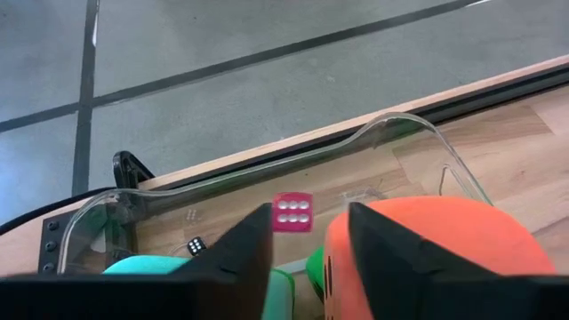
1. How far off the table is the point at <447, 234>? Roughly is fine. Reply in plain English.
Its height is 16 cm.
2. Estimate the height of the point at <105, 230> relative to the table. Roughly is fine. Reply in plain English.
Its height is 2 cm.
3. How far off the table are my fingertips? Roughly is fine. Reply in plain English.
The tips are 16 cm up.
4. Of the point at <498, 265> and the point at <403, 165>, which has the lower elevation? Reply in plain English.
It's the point at <403, 165>.
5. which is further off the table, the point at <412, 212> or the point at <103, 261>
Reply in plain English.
The point at <412, 212> is higher.
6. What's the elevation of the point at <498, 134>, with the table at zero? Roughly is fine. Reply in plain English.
Its height is 0 cm.
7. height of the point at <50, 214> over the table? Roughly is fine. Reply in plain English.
Its height is 2 cm.
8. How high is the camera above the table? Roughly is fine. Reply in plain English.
It's 27 cm up.
